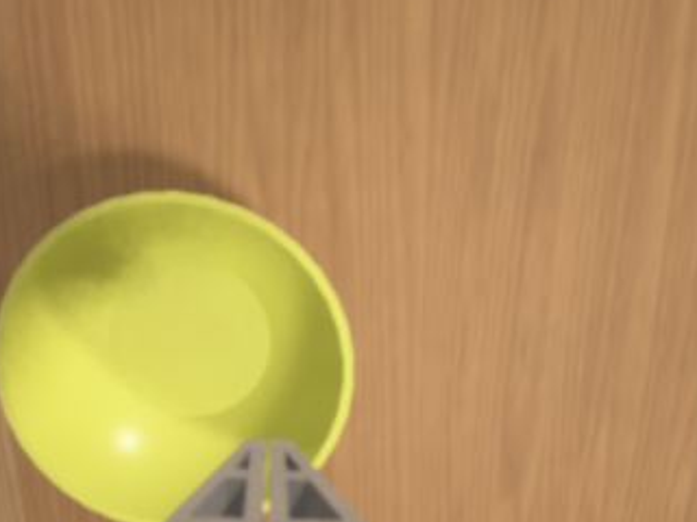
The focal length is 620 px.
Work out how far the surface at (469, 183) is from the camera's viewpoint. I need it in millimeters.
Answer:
The camera is 231 mm from the surface at (469, 183).
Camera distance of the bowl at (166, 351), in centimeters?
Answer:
About 22.6 cm from the camera.
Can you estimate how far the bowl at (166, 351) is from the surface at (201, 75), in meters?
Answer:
My estimate is 0.101 m.
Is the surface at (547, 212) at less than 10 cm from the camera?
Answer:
No.
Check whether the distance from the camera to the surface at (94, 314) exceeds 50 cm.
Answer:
No.
